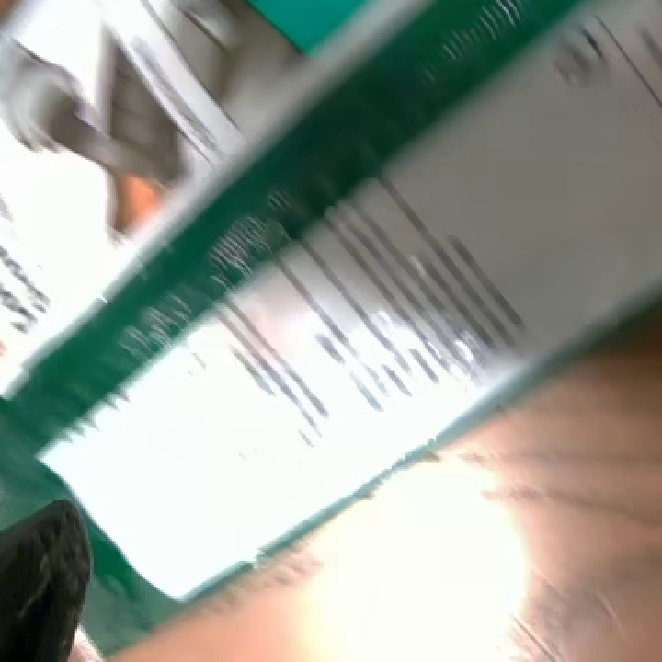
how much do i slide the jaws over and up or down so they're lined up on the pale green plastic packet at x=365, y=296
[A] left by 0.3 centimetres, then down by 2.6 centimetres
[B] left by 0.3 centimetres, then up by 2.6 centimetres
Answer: [B]
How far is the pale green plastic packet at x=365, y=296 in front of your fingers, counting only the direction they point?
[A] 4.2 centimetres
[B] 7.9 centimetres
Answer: [A]
